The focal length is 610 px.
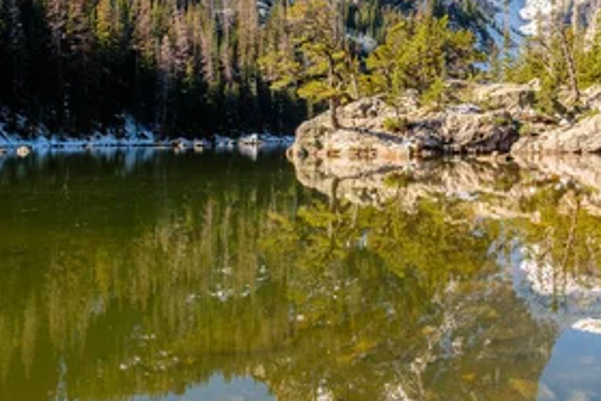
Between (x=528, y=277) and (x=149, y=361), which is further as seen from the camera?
(x=528, y=277)

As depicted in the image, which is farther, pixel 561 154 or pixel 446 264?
pixel 561 154

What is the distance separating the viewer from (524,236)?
562 inches

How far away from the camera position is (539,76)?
66209mm

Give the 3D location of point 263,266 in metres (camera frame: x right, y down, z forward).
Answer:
(-0.63, 1.22, 12.30)

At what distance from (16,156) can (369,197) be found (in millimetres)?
40273

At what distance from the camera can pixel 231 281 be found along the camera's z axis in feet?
36.7

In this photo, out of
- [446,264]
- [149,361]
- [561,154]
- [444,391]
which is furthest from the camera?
[561,154]

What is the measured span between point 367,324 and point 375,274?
9.05 ft

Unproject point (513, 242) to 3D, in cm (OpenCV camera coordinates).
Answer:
(490, 95, 1358)

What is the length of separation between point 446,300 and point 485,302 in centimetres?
60

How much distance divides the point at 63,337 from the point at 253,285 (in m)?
3.19

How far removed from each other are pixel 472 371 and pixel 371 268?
4896mm

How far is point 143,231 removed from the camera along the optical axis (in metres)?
16.4

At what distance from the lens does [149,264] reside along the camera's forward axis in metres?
12.6

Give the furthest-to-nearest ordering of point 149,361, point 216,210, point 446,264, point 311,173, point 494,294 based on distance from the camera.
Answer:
point 311,173 > point 216,210 > point 446,264 > point 494,294 > point 149,361

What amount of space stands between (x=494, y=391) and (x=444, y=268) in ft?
16.9

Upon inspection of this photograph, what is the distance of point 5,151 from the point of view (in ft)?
192

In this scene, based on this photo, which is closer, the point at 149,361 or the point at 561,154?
the point at 149,361

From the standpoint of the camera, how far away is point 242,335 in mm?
8450

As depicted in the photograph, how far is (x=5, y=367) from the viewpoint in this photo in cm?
761

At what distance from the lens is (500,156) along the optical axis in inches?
1859

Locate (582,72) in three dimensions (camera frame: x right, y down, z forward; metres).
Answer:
(33.47, -15.03, 67.07)
